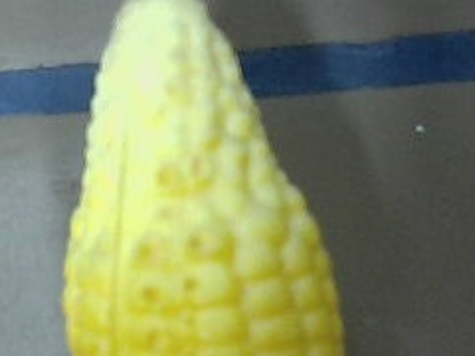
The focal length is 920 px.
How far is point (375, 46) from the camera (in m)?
0.196
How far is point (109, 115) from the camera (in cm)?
14.4
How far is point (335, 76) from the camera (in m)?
0.196
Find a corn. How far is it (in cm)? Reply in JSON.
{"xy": [206, 337], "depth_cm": 12.6}
